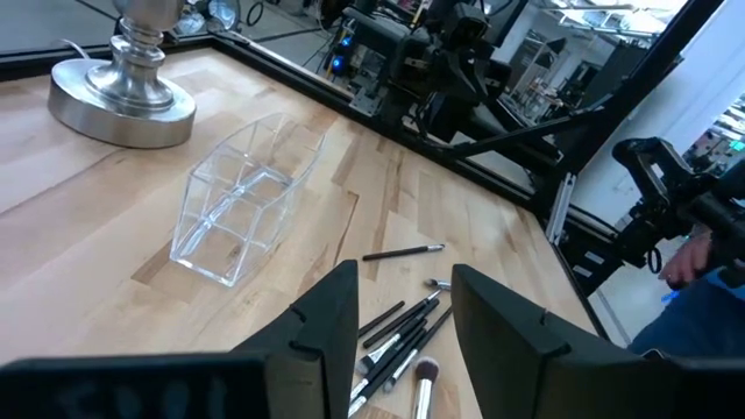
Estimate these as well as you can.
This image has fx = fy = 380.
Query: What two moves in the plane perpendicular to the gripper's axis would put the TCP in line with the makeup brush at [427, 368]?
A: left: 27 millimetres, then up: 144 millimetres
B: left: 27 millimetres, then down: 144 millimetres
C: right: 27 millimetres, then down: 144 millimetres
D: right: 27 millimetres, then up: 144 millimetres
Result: C
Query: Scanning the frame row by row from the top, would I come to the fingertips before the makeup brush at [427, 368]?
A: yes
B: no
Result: A
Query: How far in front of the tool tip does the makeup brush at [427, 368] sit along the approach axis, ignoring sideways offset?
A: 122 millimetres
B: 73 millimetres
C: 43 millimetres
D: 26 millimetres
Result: A
